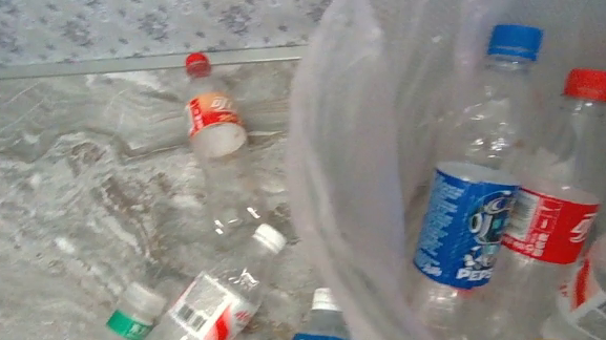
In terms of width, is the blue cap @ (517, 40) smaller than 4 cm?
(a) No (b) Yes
b
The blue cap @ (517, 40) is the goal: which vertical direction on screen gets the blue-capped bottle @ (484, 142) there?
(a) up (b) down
a
